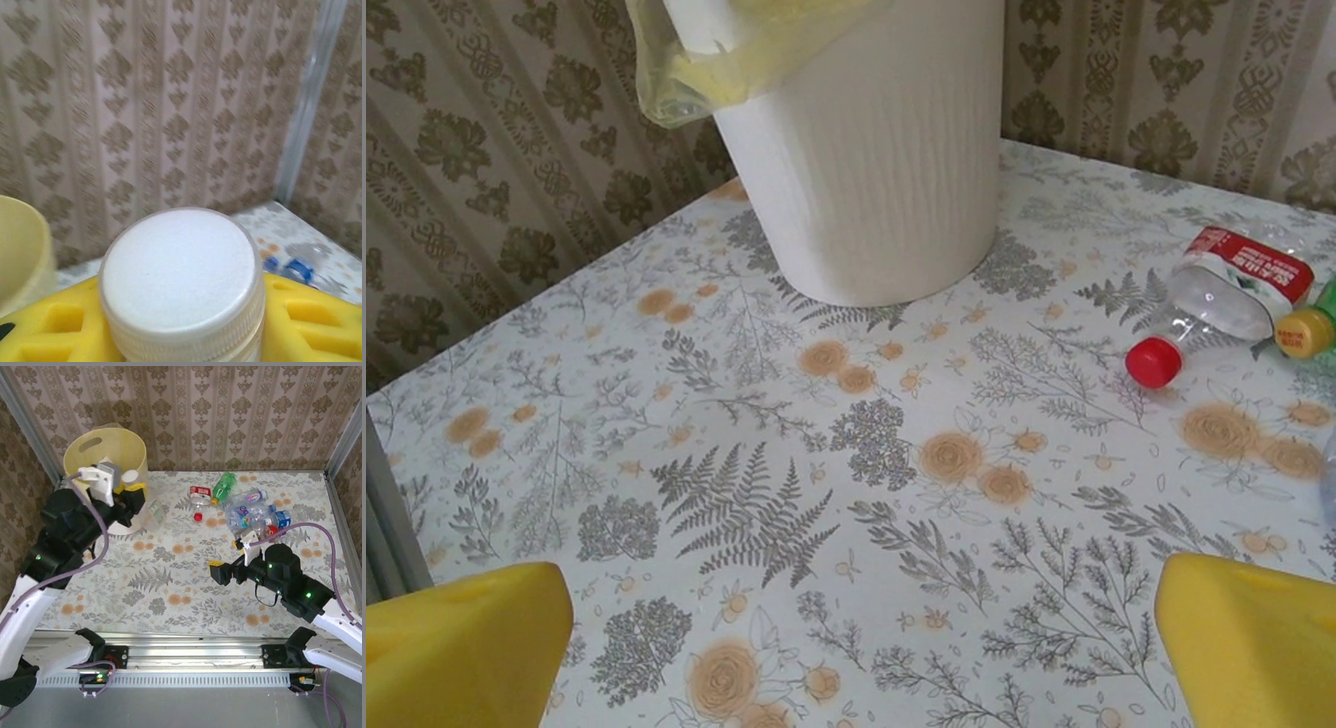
Q: How far forward is the yellow cap @ (x=1314, y=326), measured from the fingertips along where the gripper points?
A: 10.7 inches.
Q: How far forward is the red-capped bottle @ (x=1215, y=304), measured from the fingertips along where the gripper points?
A: 12.5 inches.
Q: Where does the red-capped bottle @ (x=1215, y=304) sit laterally compared with the fingertips?
A: Right: 10.0 inches.
Q: So is the yellow cap @ (x=1314, y=326) left of the fingers, or right of them?
A: Right.
